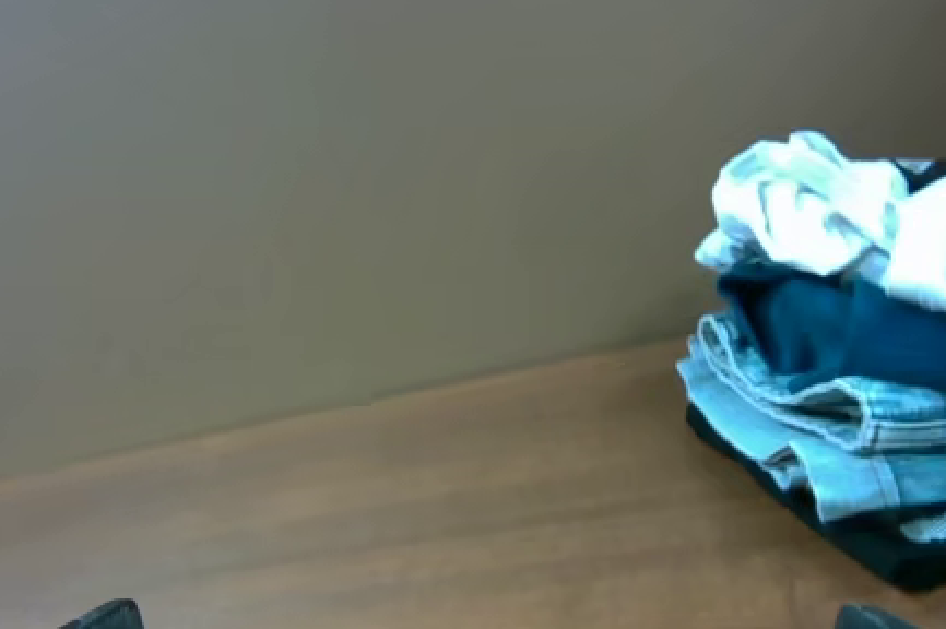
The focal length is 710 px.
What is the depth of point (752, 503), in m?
0.398
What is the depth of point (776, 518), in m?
0.382
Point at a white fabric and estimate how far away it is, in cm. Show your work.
Pixel: (805, 202)
Edge pixels: (713, 198), (894, 206)
Size in pixels = sqrt((894 - 713)^2 + (206 - 198)^2) = 181 px
True size: about 9.7 cm
Depth = focal length * true size / size in pixels = 710 * 9.7 / 181 = 38.0 cm
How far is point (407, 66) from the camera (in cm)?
53.6
